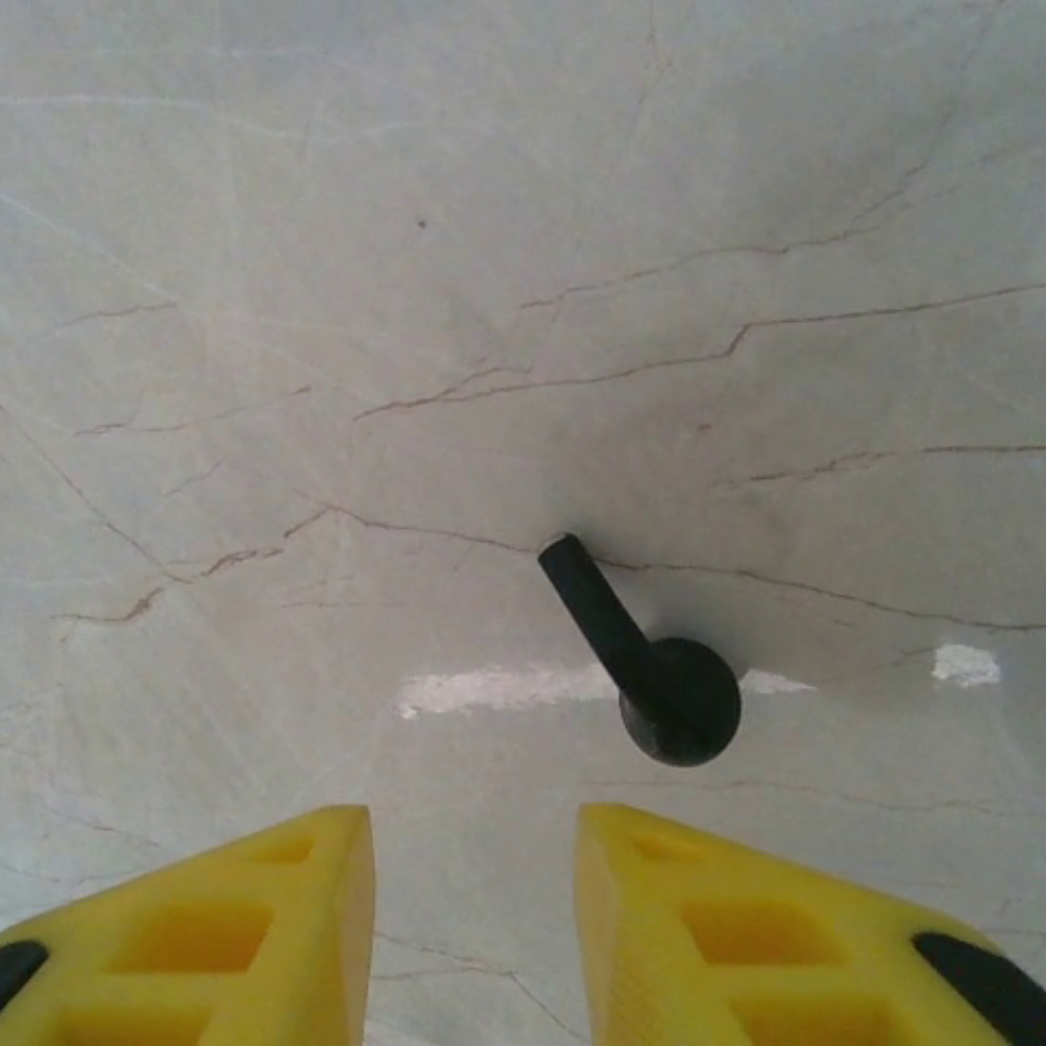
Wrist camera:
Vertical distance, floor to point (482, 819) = 0 in
